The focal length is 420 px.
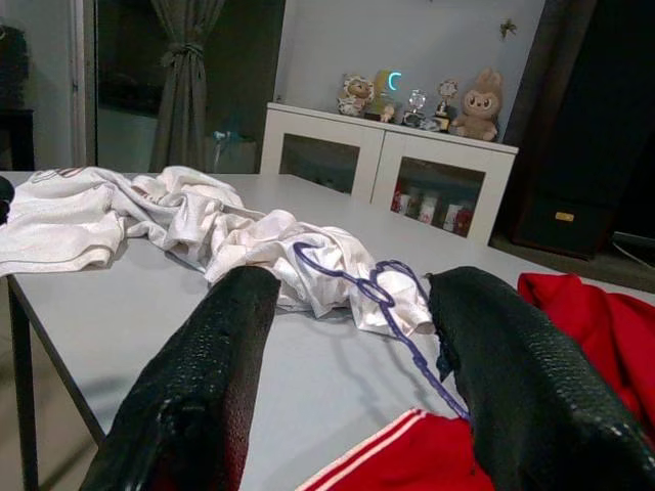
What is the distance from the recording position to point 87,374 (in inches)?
11.21

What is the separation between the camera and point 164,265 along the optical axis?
475mm

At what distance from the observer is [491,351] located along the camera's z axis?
0.247ft

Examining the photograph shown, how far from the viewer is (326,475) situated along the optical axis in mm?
217

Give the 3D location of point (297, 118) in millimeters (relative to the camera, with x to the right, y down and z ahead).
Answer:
(-93, -388, 1329)

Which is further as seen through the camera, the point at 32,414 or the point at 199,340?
the point at 32,414

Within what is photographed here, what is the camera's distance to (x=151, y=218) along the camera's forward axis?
0.526m

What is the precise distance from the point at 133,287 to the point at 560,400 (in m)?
0.421

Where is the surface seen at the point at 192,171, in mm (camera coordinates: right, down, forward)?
(-203, -103, 629)

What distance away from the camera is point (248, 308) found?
0.084 metres

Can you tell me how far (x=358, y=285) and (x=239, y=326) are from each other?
0.325 m

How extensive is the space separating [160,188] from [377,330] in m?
0.351

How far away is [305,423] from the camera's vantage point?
27.6 cm

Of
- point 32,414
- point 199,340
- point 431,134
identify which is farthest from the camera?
point 431,134

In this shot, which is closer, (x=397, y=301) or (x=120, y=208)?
(x=397, y=301)

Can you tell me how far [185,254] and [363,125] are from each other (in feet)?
3.059

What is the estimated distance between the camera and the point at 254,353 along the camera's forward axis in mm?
84
